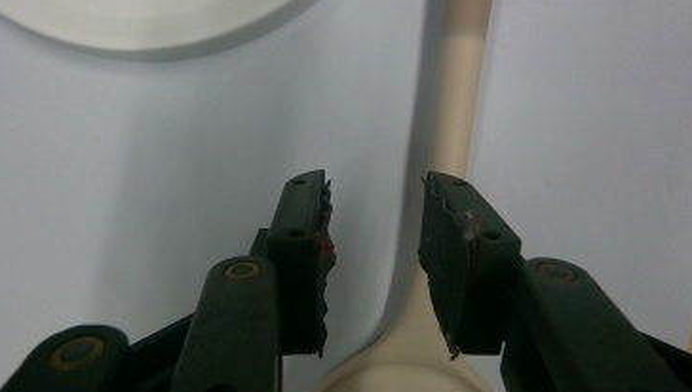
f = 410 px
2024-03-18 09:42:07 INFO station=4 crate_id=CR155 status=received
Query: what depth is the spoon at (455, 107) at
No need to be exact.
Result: I'd say 16cm.
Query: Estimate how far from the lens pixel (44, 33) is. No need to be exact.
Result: Looks like 16cm.
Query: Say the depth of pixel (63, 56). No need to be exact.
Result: The camera is 17cm from pixel (63, 56).
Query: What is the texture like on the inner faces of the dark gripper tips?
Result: Rough and jagged
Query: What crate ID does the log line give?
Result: The crate ID in the log line is CR155.
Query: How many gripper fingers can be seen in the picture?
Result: There are two gripper fingers.
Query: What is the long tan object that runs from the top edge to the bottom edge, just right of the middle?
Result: A spoon
